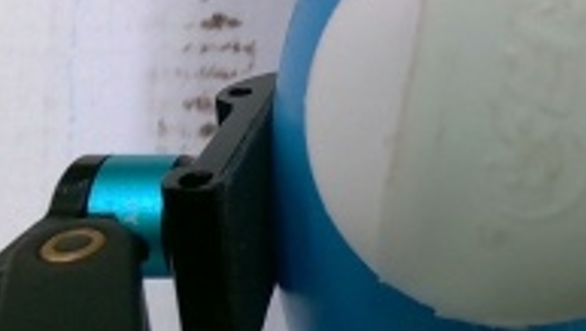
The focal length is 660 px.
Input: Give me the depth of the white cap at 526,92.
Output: 6cm
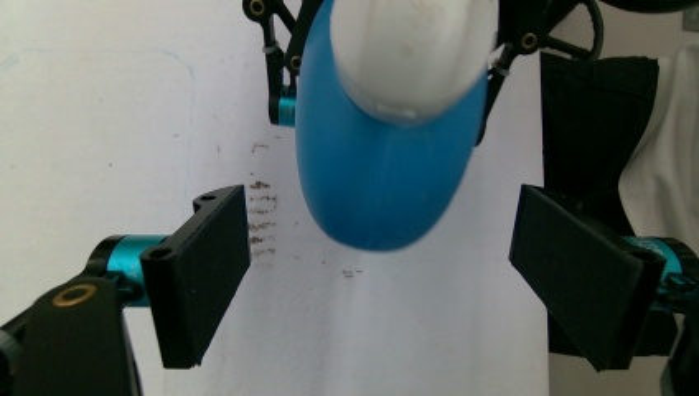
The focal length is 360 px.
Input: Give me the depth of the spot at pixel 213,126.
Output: 30cm
